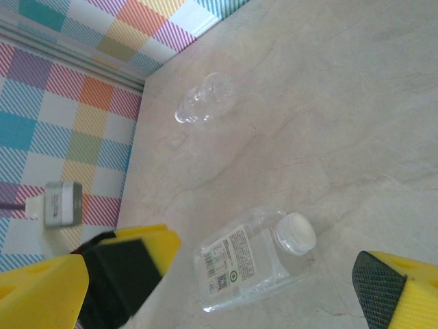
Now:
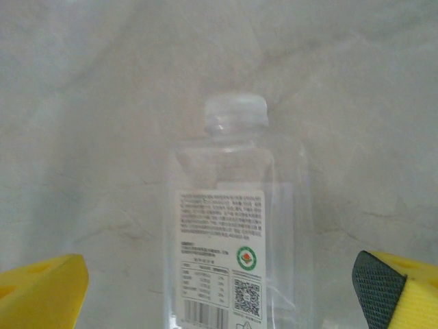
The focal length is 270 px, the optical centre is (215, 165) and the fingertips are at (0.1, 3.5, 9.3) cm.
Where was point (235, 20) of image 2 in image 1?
[310, 159]
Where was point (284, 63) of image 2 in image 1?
[344, 191]
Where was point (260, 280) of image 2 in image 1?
out of view
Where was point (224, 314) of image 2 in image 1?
out of view
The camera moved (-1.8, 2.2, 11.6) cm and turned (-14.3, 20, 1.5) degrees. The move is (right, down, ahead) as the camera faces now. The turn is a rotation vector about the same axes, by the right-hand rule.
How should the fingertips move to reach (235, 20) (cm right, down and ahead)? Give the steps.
In image 1: (310, 159)
Lens distortion: small
With the camera's turn undone = (310, 159) rotated by (14.3, -20, -1.5) degrees = (212, 90)
Shift in y = 90 − 20 = 70 px
Pixels from centre = 90 − 165 = -75 px
Depth = (focal length × move down − pixels from centre × move ahead) ÷ shift = (270 × 2.2 − (-75) × 11.6) ÷ 70 = (594 − (-870)) ÷ 70 = 1464 ÷ 70 = 20.9 cm
Right of the camera = (x − centre x) × depth ÷ focal length = (235 − 215) × 20.9 ÷ 270 = 1.5 cm
Down from the camera = (y − centre y) × depth ÷ focal length = (20 − 165) × 20.9 ÷ 270 = -11.2 cm
From the fingertips = (right, down, depth) − fingertips = (1.5, -11.2, 20.9) − (0.1, 3.5, 9.3) = (1.4, -14.7, 11.6) cm
Is that point where the fingertips would close? no
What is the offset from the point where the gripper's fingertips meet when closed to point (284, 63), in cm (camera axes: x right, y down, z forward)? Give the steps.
In image 1: (344, 191)
Lens distortion: small
With the camera's turn undone = (344, 191) rotated by (14.3, -20, -1.5) degrees = (241, 121)
Shift in y = 121 − 63 = 58 px
Pixels from centre = 121 − 165 = -44 px
Depth = (focal length × move down − pixels from centre × move ahead) ÷ shift = (270 × 2.2 − (-44) × 11.6) ÷ 58 = (594 − (-510.4)) ÷ 58 = 1104.4 ÷ 58 = 19.0 cm
Right of the camera = (x − centre x) × depth ÷ focal length = (284 − 215) × 19.0 ÷ 270 = 4.9 cm
Down from the camera = (y − centre y) × depth ÷ focal length = (63 − 165) × 19.0 ÷ 270 = -7.2 cm
From the fingertips = (right, down, depth) − fingertips = (4.9, -7.2, 19.0) − (0.1, 3.5, 9.3) = (4.8, -10.7, 9.7) cm
Is that point where the fingertips would close? no
